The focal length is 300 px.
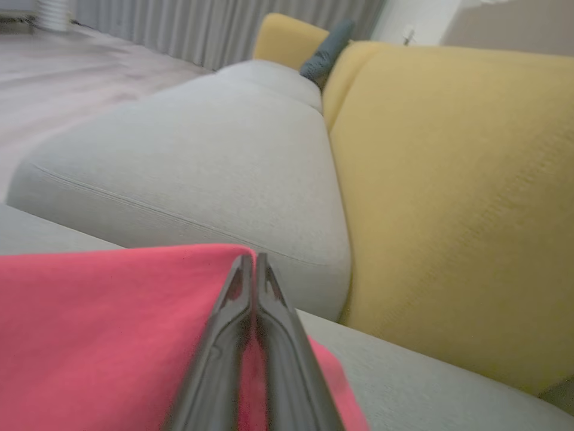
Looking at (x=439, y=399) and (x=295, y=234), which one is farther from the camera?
(x=295, y=234)

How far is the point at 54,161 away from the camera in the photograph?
39.4 centimetres

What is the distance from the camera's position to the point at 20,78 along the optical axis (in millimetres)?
1413

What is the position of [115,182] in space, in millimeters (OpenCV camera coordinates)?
(-247, -48, 402)

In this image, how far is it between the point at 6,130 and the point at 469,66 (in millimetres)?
1413

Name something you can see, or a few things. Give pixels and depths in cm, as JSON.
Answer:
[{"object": "yellow back cushion", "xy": [466, 179], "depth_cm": 36.1}]

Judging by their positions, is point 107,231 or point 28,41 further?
point 28,41

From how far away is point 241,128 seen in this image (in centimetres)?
70.2

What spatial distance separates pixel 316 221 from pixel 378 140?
0.941 feet

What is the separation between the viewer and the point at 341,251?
0.491 metres

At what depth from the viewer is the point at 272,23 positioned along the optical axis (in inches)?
92.90

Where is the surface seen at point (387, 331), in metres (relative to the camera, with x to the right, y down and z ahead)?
(0.142, 0.164, 0.422)

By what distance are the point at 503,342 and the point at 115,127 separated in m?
0.675

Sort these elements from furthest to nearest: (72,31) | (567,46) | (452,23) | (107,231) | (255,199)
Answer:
(72,31) > (452,23) > (567,46) > (255,199) > (107,231)

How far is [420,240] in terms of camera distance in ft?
1.298

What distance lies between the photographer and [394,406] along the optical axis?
0.780 feet

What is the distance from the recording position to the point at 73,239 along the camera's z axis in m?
0.276

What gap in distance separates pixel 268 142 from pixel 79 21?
3.848m
